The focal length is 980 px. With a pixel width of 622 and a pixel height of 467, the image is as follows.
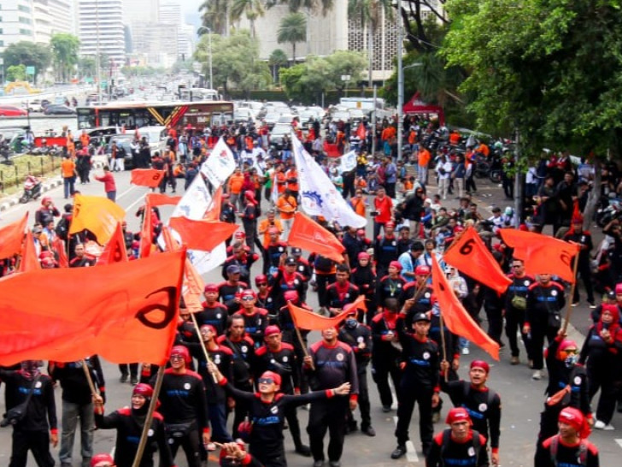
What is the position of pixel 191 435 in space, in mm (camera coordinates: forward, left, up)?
(8996, 1106, -1876)

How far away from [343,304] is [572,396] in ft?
13.6

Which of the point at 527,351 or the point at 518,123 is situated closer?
the point at 527,351

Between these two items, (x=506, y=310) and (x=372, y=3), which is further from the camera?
(x=372, y=3)

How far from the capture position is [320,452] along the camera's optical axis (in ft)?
32.7

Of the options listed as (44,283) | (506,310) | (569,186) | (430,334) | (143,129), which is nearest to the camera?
(44,283)

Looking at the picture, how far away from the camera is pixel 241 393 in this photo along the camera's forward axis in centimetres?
882

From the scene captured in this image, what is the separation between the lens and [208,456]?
9.98 meters

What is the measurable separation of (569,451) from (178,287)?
3213mm

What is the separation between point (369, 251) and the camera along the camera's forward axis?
18078mm

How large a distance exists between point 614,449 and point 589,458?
3512mm

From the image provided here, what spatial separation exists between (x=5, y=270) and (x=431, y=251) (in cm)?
731

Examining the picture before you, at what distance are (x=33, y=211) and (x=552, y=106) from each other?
1768cm

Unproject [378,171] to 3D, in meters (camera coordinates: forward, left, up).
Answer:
(27.32, -1.88, 1.72)

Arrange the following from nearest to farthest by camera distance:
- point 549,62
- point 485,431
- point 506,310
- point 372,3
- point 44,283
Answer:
point 44,283 → point 485,431 → point 506,310 → point 549,62 → point 372,3

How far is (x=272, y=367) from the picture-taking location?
405 inches

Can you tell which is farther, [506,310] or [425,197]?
[425,197]

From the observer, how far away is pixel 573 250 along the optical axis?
11.9m

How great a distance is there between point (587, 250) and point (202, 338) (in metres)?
8.30

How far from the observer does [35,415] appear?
881 centimetres

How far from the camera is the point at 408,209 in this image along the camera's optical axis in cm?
2063

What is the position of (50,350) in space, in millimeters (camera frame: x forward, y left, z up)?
(6056, 1635, -733)

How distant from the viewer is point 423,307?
12.4m
